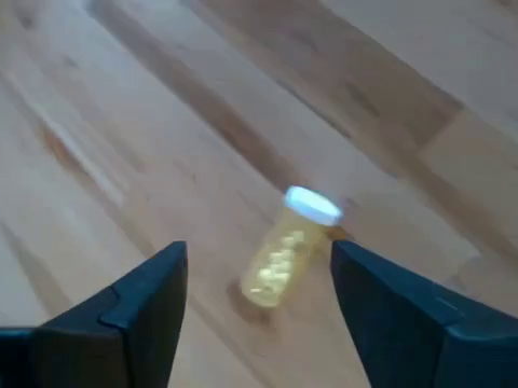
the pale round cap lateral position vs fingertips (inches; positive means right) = 1.0
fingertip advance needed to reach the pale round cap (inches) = 2.7
